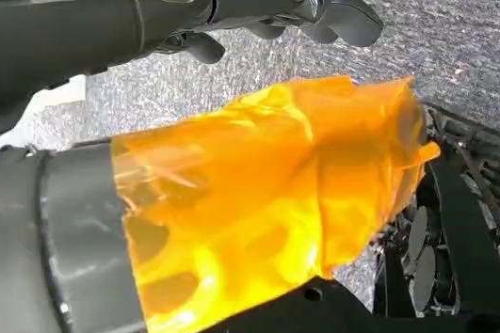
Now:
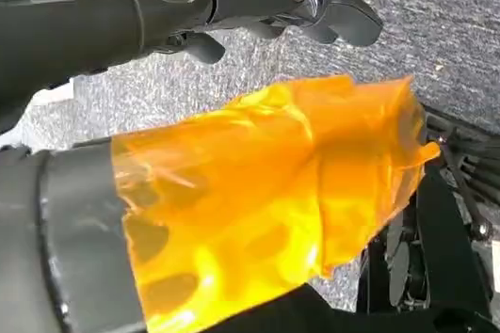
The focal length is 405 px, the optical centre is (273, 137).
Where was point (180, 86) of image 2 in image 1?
[193, 88]
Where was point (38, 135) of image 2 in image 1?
[49, 136]
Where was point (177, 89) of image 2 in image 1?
[190, 91]
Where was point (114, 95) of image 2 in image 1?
[126, 97]
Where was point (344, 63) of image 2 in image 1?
[360, 66]
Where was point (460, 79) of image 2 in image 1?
[480, 83]
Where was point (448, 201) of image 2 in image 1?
[473, 206]
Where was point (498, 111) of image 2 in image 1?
out of view
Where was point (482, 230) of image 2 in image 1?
out of view
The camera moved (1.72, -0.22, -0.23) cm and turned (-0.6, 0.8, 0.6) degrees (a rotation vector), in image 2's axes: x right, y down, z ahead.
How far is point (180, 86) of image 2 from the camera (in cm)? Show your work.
In image 1: (193, 88)
Lens distortion: small
Corrected for the turn = (193, 88) rotated by (0.6, -0.8, -0.6) degrees = (186, 84)
Disparity in x = 186 - 180 = 6 px, too small to triangulate
Depth ≈ 100.8 cm
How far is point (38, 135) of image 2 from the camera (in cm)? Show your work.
In image 1: (49, 136)
Lens distortion: small
Corrected for the turn = (49, 136) rotated by (0.6, -0.8, -0.6) degrees = (42, 134)
Disparity in x = 42 - 38 = 4 px, too small to triangulate
Depth ≈ 172.7 cm
